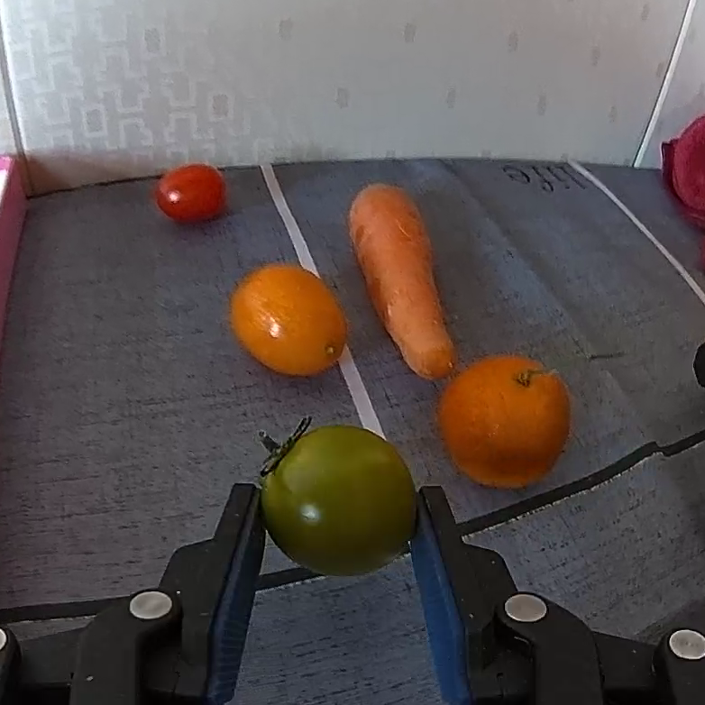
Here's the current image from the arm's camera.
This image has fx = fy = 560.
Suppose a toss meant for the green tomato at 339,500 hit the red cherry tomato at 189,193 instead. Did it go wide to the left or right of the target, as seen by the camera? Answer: left
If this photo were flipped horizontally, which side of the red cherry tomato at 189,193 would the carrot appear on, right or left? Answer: left
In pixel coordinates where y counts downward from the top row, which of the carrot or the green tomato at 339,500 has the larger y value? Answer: the green tomato
